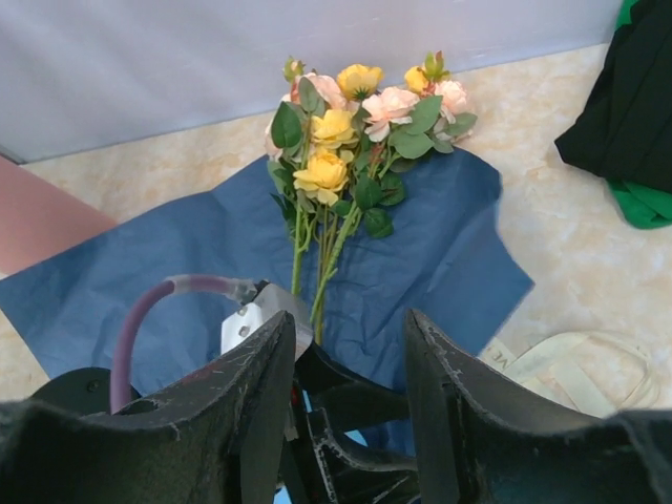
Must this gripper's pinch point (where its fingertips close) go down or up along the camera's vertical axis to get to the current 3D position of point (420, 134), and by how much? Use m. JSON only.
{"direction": "up", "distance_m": 0.150}

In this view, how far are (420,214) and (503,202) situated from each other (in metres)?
0.091

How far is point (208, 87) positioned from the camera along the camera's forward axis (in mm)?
678

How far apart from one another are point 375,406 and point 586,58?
49.1 cm

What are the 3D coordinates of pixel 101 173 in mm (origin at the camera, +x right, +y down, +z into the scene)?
(-382, -128, 759)

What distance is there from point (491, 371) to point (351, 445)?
0.599 ft

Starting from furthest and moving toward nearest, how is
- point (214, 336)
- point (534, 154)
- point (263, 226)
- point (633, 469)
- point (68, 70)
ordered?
point (68, 70) > point (263, 226) > point (214, 336) > point (534, 154) > point (633, 469)

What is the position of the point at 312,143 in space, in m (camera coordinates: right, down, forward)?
(-0.027, -0.125, 0.527)

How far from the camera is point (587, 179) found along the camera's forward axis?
0.462 m

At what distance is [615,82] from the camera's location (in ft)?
1.382

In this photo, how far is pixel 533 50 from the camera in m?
0.560

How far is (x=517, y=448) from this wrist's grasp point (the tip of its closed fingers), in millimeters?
102

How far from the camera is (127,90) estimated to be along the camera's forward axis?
2.297 ft

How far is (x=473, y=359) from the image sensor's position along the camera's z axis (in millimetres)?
99

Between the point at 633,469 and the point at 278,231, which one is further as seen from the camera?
the point at 278,231

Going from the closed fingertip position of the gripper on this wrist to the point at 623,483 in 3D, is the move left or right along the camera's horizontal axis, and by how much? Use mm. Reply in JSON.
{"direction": "right", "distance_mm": 18}

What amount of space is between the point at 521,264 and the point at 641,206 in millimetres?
122

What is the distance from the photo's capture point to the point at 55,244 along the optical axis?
0.523 metres

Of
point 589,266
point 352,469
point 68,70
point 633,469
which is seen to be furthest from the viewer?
point 68,70

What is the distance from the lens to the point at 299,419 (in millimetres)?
239

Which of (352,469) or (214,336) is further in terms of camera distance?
(214,336)

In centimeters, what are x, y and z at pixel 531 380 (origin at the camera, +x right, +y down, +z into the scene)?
(17.7, 11.6, 39.8)

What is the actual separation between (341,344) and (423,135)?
0.243 metres

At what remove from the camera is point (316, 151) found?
0.530 metres

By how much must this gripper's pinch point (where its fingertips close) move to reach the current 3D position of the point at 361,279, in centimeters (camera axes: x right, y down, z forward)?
(2.5, 0.9, 35.5)

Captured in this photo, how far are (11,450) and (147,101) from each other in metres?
0.770
